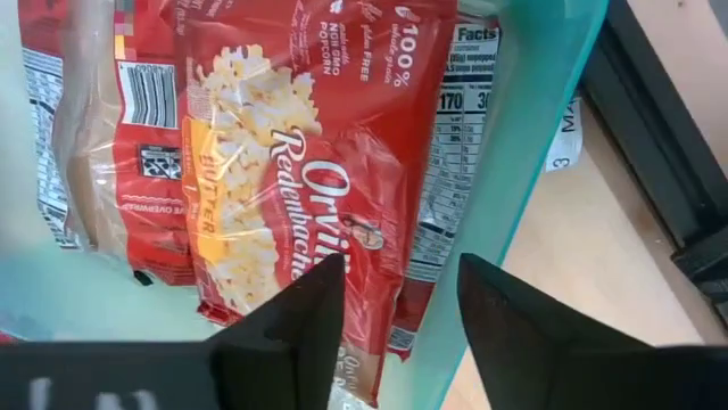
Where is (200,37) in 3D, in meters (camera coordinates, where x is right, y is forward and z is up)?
(-0.055, 0.120, 0.055)

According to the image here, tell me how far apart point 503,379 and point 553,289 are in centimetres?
9.7

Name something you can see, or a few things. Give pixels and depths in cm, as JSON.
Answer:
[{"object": "topmost", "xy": [308, 149], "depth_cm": 12.3}]

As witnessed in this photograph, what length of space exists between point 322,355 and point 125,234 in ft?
0.50

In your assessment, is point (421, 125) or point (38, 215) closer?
point (421, 125)

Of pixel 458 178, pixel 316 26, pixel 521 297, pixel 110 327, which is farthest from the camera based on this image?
pixel 110 327

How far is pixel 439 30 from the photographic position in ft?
0.33

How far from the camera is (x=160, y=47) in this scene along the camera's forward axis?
152mm

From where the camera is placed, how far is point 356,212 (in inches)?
4.95

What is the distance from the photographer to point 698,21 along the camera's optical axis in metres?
0.12

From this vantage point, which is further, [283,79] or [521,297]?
[283,79]

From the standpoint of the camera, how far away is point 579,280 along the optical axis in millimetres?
157

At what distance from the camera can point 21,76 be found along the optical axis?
180mm

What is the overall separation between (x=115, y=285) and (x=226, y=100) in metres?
0.15

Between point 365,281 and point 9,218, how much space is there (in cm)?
21.2

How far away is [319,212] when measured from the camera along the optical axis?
129 millimetres

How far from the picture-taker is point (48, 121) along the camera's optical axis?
18.1 cm

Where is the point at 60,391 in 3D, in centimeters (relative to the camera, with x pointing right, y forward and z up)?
(-2.9, 3.5, -1.7)
